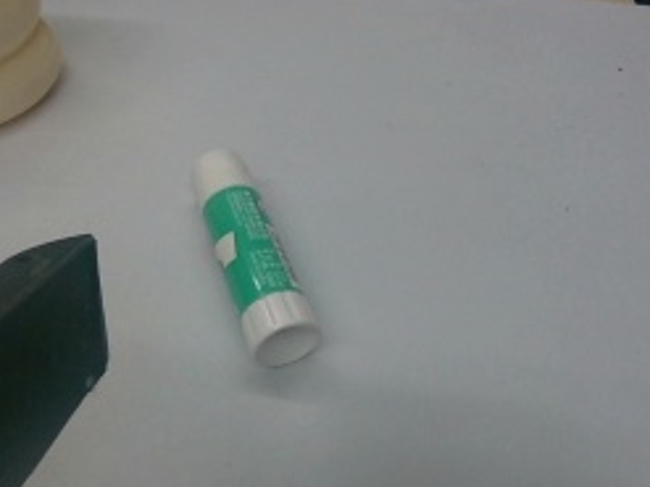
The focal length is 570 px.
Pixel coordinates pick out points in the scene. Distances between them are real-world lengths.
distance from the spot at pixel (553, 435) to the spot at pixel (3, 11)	29.8 cm
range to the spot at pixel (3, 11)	26.8 cm
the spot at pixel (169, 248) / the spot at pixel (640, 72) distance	27.8 cm
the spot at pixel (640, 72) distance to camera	32.2 cm
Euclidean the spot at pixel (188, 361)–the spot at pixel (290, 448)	5.0 cm
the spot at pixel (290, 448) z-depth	18.7 cm
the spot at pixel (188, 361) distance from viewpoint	20.9 cm
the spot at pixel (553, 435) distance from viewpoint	18.7 cm
